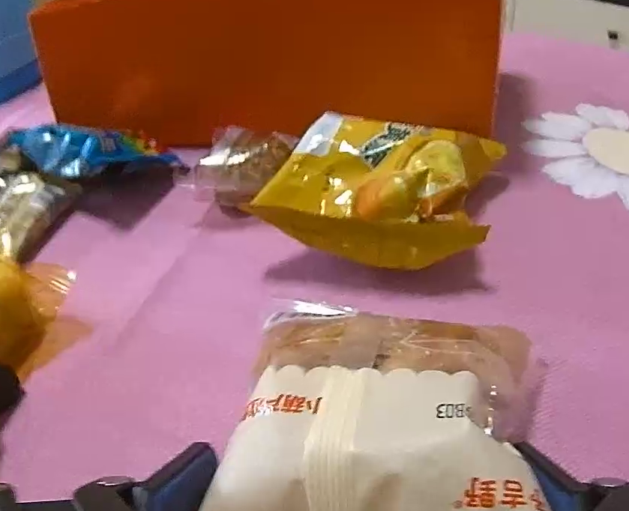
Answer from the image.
Depth to the white cake packet @ <376, 445>, please.
About 102 millimeters
The surface at <346, 331> or the surface at <139, 288>, farther from camera?
The surface at <139, 288>
am i right that the surface at <489, 52> is further from camera than the surface at <115, 336>
Yep
Report the depth value at the surface at <148, 331>.
About 213 millimeters
Give an estimate of the distance between the surface at <489, 52> and the white cake packet @ <376, 445>.
About 210 millimeters
I need to know: is the surface at <623, 232> over 300 millimeters from the camera?
Nope
What distance separates the surface at <148, 331> from the surface at <623, 232>?
About 217 millimeters
distance camera the surface at <379, 271>
About 228 millimeters
